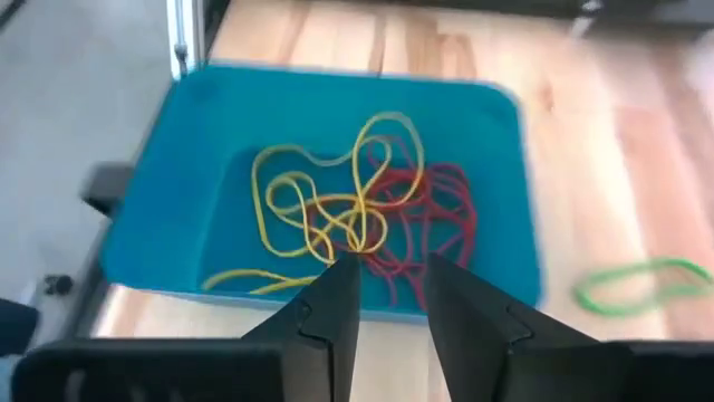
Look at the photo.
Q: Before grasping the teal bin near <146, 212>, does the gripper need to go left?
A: Yes.
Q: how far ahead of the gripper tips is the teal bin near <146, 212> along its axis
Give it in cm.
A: 5.8
